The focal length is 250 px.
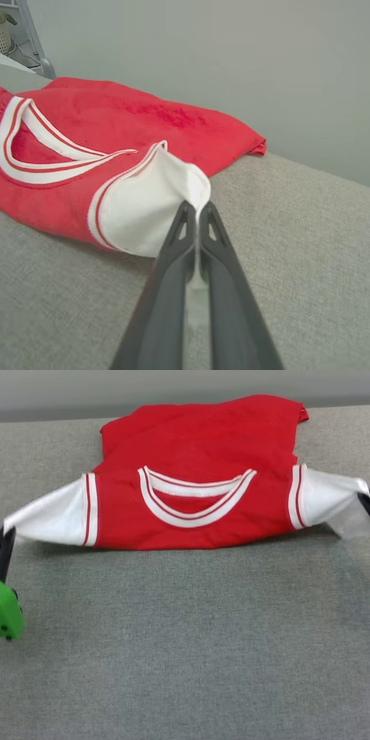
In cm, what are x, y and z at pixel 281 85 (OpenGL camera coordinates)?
(17.4, 17.8, -44.7)

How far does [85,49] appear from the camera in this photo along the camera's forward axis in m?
0.627

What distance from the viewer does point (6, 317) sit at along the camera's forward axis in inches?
6.90

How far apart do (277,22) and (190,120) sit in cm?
22.5

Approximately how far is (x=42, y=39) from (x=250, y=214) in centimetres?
76.8

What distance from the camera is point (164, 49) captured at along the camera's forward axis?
20.26 inches

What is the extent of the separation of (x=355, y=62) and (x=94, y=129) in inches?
15.37

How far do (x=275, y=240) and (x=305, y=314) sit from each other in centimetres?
6.3

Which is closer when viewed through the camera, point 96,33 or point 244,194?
point 244,194

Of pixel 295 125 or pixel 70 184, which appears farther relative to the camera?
pixel 295 125

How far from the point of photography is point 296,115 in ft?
1.541

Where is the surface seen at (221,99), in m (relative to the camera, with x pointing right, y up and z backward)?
(0.077, 0.179, -0.526)

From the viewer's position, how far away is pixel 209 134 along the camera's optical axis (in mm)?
323

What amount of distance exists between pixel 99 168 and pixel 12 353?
0.484 ft

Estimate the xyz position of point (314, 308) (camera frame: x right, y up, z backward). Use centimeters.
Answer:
(10.1, -9.6, -19.2)

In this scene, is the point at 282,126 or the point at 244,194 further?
the point at 282,126

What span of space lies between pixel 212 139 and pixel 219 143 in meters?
0.012

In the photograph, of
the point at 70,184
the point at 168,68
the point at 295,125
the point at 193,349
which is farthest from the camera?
the point at 168,68

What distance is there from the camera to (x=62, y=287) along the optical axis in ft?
0.624

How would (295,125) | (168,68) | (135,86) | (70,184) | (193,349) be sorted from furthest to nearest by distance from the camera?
(135,86)
(168,68)
(295,125)
(70,184)
(193,349)

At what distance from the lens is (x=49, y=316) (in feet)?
0.581

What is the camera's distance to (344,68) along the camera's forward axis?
0.381 metres

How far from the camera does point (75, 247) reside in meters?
0.211
